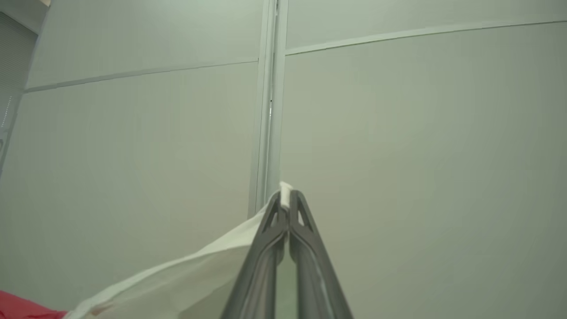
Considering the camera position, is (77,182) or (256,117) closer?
(256,117)

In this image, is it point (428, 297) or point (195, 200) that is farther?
point (195, 200)

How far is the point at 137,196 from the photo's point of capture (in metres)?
0.464

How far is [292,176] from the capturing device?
37.6cm

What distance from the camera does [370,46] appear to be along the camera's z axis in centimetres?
37.0

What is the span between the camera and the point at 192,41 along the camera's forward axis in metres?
0.486

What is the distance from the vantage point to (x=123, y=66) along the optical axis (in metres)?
0.570

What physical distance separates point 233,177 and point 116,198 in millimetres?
315

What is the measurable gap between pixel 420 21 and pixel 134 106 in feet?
1.996

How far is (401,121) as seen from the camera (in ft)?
1.125

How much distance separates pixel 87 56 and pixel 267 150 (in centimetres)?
66.0

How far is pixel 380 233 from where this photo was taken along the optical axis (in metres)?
0.330

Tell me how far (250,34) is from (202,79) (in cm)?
13.2

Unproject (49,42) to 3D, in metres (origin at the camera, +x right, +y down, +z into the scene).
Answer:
(-0.768, -0.447, 0.668)

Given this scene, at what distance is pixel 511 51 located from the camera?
1.032 ft

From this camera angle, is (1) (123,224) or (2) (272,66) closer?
(2) (272,66)

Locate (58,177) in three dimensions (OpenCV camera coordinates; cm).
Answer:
(-62.2, 0.1, 58.0)
